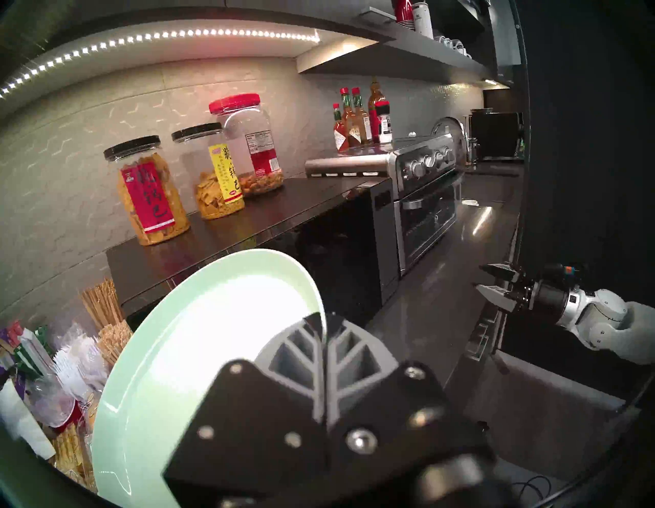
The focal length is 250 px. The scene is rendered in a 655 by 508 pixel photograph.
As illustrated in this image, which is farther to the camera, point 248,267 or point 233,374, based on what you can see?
point 248,267

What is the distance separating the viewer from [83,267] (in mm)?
453

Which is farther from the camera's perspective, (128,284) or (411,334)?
(411,334)

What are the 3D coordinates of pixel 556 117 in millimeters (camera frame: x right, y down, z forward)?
(763, -448, 651)

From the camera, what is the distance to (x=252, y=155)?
55.1 centimetres

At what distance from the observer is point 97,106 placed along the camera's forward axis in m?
0.41

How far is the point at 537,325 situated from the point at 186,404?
1.47 metres

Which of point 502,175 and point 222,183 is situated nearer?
point 222,183

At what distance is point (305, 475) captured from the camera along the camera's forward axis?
0.145 ft

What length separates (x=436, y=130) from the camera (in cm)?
133.6

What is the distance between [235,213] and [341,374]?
0.46 metres

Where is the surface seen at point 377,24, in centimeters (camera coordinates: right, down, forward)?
(11.3, -49.8, 46.8)

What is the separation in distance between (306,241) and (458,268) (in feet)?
1.77

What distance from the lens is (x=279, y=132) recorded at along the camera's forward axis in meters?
0.75

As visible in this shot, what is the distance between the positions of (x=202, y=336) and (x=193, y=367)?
0.078ft

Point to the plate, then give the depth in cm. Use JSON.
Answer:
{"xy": [198, 354], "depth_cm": 18.1}

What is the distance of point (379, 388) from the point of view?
0.223 feet

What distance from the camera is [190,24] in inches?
12.61
